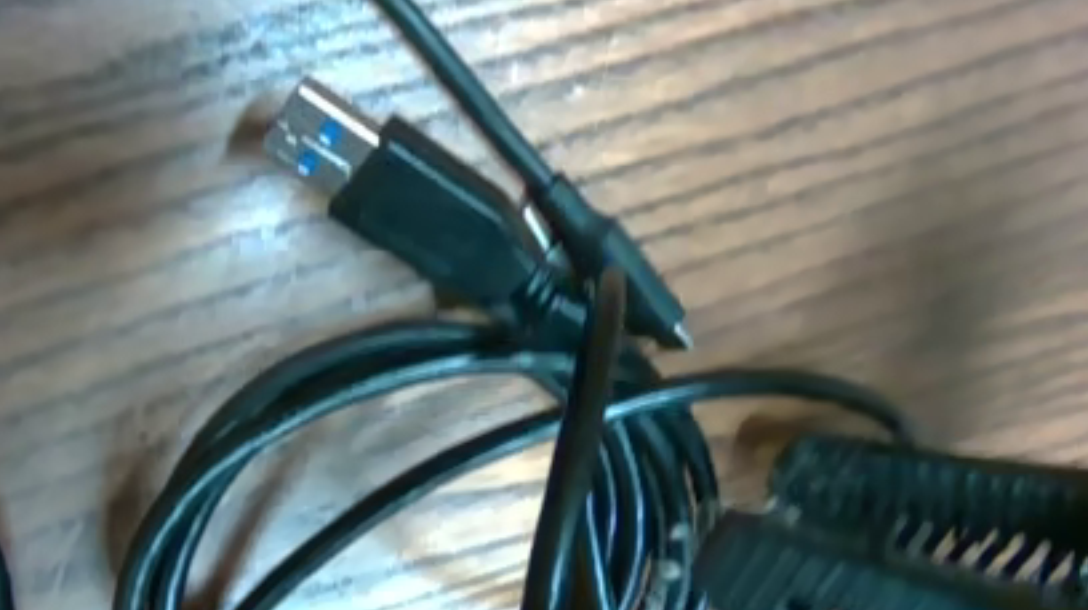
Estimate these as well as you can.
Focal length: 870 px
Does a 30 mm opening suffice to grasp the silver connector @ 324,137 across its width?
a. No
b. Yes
b.

